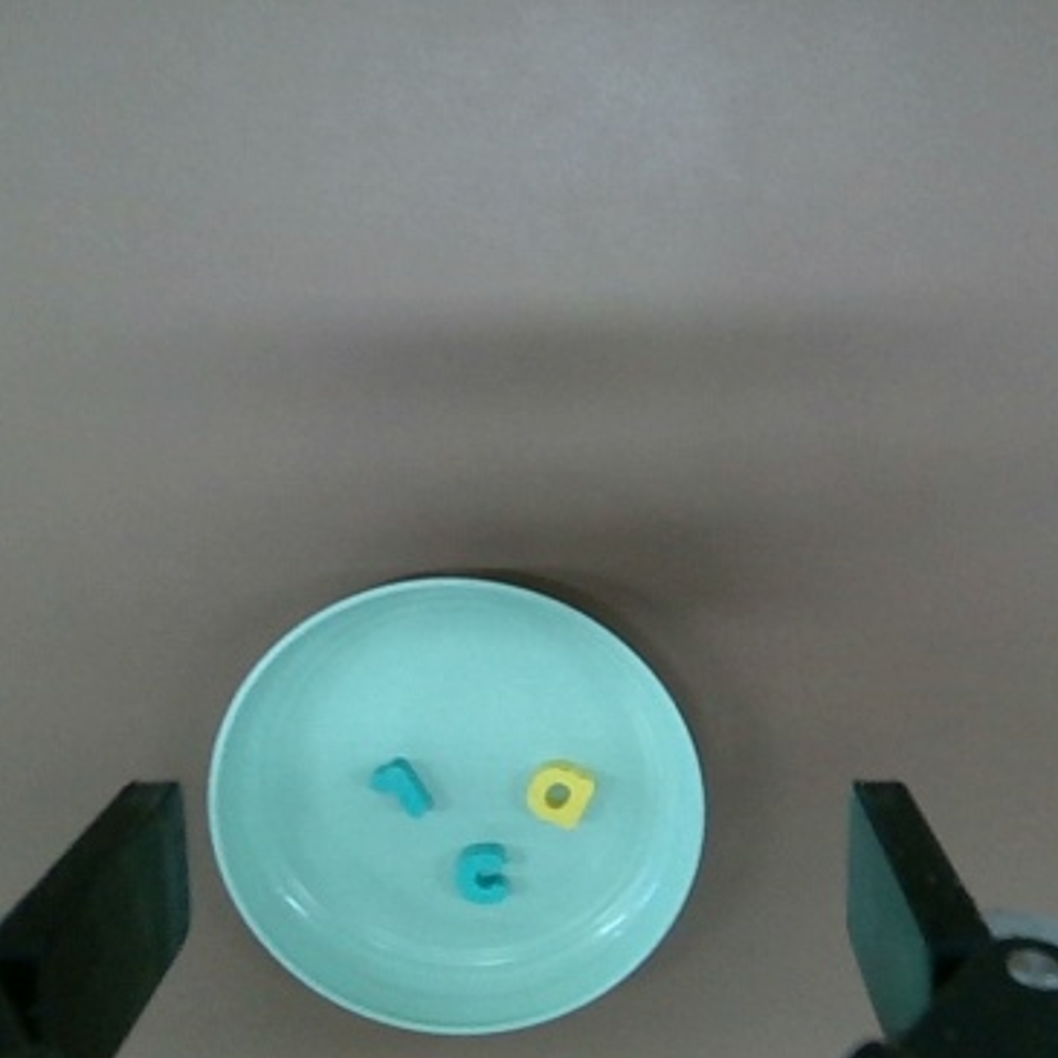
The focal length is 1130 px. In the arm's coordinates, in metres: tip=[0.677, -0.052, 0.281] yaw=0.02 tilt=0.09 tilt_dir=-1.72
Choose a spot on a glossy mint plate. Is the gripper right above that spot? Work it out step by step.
Glossy mint plate: pixel (424, 888)
Spot straight below the gripper: (576, 406)
Offset right in the image: about -0.069 m
Offset up in the image: about -0.206 m
Image right, in the arm's axes = (cos(yaw), sin(yaw)) = (cos(0.02), sin(0.02)) = (1.000, 0.020)
Image up, in the arm's axes = (-sin(yaw), cos(yaw)) = (-0.020, 1.000)
Move = offset right * image right + offset up * image up = -0.069 * (1.000, 0.020) + (-0.206) * (-0.020, 1.000) = (-0.065, -0.207) m
Target = tip + move = (0.677, -0.052) + (-0.065, -0.207) = (0.612, -0.259) m
Length of the move = sqrt((-0.065)^2 + (-0.207)^2) = 0.217 m
Lined up (within 0.02 m)? 0.217 >= 0.02, so no
